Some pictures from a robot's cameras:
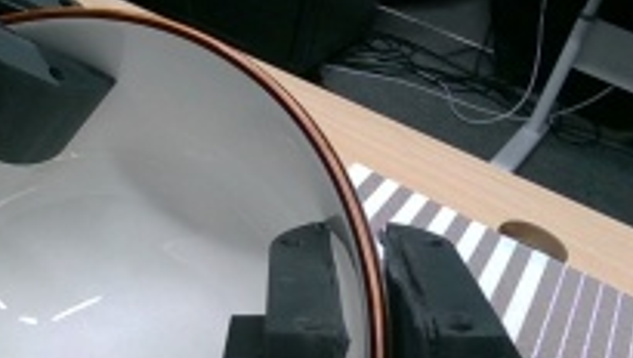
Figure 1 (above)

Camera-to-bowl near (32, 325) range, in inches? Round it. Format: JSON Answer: {"result_in": 5}
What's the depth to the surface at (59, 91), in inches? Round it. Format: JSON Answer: {"result_in": 5}
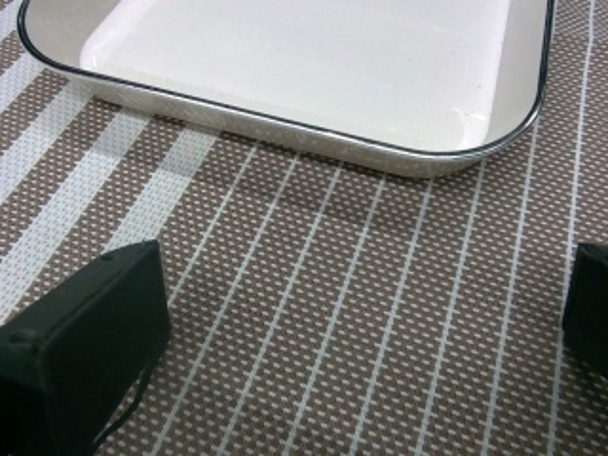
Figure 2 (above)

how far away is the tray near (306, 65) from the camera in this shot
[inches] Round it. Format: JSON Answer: {"result_in": 5}
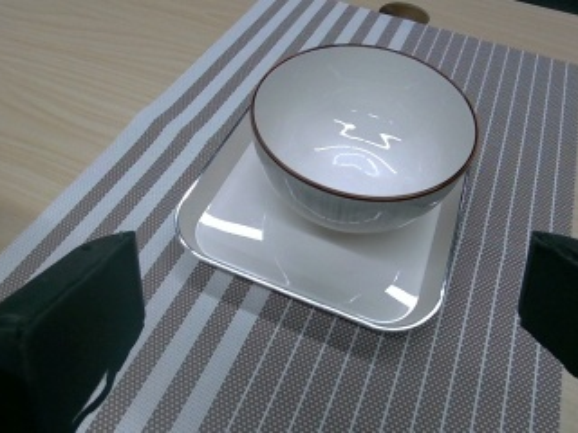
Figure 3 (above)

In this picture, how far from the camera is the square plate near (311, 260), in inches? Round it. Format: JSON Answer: {"result_in": 9}
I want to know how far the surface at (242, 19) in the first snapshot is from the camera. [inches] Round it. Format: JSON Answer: {"result_in": 71}
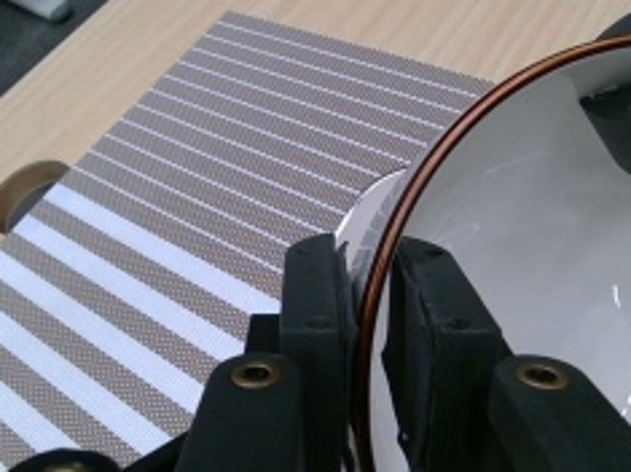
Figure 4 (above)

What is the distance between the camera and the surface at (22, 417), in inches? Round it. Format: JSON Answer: {"result_in": 9}
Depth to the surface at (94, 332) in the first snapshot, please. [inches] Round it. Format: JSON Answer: {"result_in": 5}
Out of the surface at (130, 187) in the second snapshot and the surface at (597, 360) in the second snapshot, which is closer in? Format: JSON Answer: {"result": "surface at (597, 360) in the second snapshot"}
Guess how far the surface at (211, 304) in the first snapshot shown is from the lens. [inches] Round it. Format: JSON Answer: {"result_in": 5}
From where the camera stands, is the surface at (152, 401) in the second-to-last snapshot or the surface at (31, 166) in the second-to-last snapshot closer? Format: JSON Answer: {"result": "surface at (152, 401) in the second-to-last snapshot"}
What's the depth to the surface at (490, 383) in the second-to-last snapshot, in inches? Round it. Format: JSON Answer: {"result_in": 7}
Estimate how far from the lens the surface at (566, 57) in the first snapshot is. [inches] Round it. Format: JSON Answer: {"result_in": 77}
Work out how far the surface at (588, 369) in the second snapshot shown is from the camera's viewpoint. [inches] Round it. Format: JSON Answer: {"result_in": 3}
